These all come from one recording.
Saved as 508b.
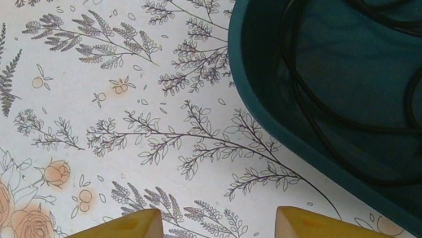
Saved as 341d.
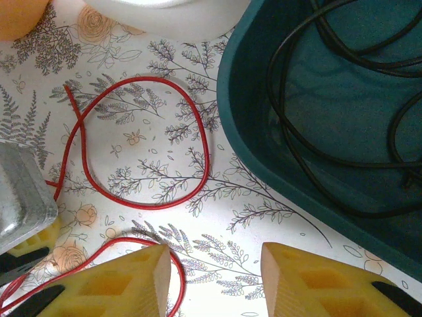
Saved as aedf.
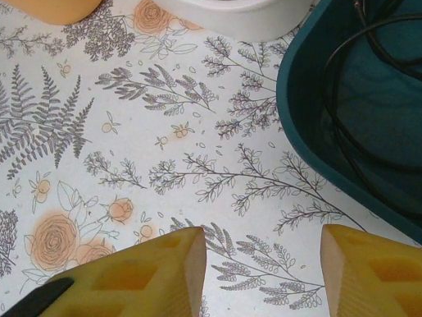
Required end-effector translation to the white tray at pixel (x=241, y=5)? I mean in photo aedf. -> 0.4 inches to the left; 2.1 inches up; 4.5 inches forward
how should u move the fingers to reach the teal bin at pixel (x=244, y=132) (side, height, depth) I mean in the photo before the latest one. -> 0.5 inches to the right; 1.3 inches up; 1.6 inches forward
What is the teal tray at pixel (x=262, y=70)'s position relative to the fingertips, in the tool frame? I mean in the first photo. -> 0.9 inches to the right; 0.6 inches up; 3.5 inches forward
